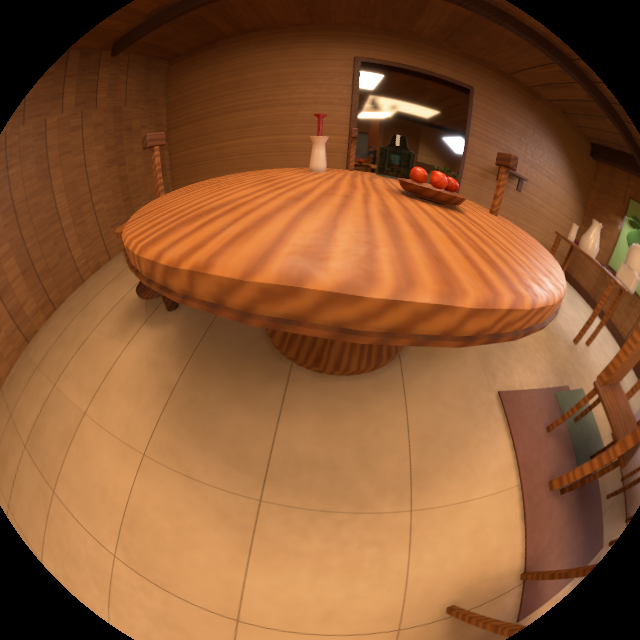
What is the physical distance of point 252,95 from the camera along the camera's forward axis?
75.55 inches

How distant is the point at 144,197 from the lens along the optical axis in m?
2.347

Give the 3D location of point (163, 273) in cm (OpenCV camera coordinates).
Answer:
(-20.7, -6.2, 24.0)

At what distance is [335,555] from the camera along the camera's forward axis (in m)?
0.444

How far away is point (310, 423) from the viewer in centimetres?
84.2

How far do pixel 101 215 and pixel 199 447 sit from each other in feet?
10.384

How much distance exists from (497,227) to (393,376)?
80.1cm

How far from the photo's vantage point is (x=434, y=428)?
816mm

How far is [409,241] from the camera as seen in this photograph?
274 mm

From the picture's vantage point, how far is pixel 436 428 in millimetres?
815

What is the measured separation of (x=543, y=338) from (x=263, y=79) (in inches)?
178.67

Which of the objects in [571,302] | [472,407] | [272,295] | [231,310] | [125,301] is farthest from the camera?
[571,302]

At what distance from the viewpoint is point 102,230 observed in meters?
1.757

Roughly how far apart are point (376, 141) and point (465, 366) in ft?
9.659

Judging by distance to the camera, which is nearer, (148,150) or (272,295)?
(272,295)

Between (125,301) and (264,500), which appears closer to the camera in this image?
(264,500)

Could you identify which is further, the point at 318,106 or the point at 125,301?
the point at 318,106

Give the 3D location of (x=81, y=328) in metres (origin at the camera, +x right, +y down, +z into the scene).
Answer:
(-2.004, 0.071, 1.097)

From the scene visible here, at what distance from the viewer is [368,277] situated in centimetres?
19.2

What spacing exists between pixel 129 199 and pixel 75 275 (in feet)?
4.489

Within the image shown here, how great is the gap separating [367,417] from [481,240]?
78.5 centimetres

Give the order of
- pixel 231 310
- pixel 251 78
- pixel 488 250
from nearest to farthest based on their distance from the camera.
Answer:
pixel 231 310 → pixel 488 250 → pixel 251 78

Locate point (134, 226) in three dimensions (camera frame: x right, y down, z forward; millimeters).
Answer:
(-431, -217, 359)
